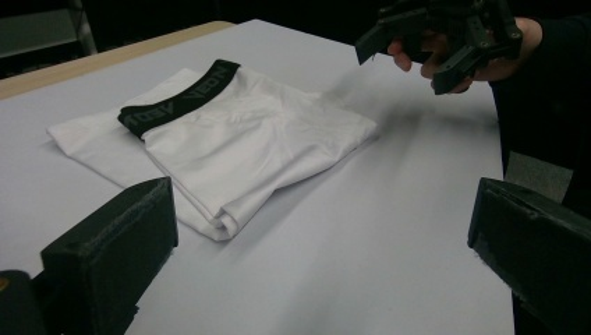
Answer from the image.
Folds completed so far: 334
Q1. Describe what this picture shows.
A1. A folded white garment with a dark waistband lies on a pale table, with dark gripper jaws at the near edges and a hand with another dark gripper at the upper right.

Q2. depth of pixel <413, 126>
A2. 38.2 cm.

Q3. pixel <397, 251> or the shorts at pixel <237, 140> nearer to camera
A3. Pixel <397, 251>.

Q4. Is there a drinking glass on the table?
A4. No, there is no drinking glass on the table.

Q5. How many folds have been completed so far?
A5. 334 folds

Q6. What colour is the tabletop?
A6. White or pale grey

